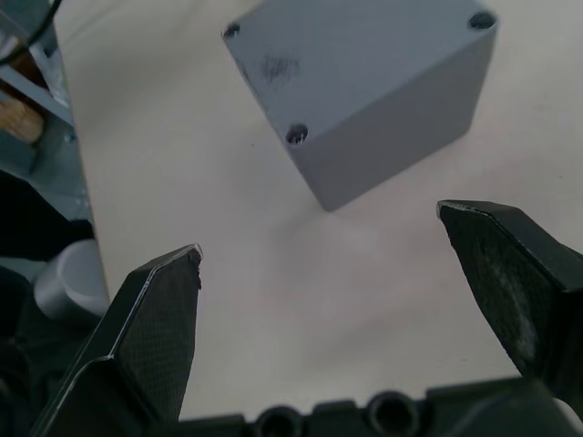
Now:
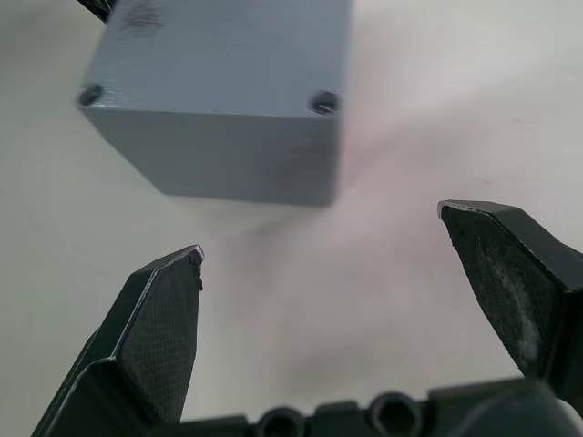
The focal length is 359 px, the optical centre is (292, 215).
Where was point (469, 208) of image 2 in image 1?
on the gripper
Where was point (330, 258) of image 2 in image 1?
hidden
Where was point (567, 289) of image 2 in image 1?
on the gripper
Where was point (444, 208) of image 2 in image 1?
on the gripper
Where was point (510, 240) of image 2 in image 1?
on the gripper
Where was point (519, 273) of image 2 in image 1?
on the gripper
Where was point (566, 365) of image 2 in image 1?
on the gripper
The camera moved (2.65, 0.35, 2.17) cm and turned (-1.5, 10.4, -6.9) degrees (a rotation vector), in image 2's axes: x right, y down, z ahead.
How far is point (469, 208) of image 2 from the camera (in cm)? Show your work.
In image 1: it moves with the camera, so can't triangulate
Depth: about 8.6 cm
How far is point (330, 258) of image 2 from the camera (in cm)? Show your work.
In image 1: hidden, so can't triangulate
Depth: about 12.9 cm
